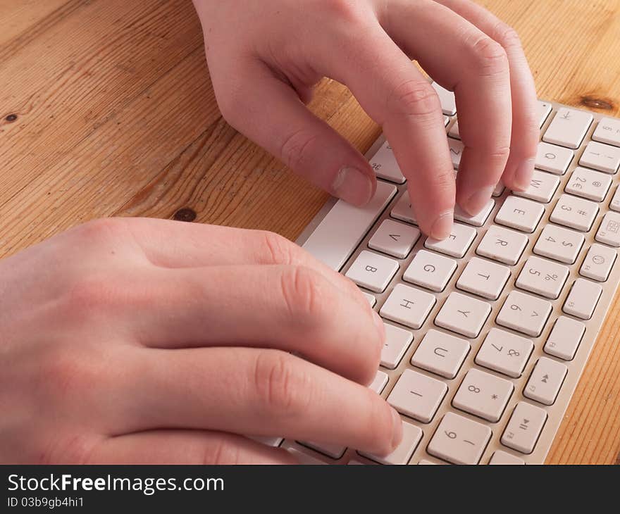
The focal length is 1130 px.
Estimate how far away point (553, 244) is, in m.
0.413
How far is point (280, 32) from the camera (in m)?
0.460
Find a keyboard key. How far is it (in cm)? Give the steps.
Position in the image: (346, 227)
Endpoints: (314, 256), (393, 185)
Size in pixels = √((393 − 314)² + (256 − 185)²) = 106 px
Real size ≈ 4.0 cm
Distance = focal length × real size ÷ size in pixels = 1130 × 4.0 ÷ 106 = 42.6 cm
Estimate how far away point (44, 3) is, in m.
0.536
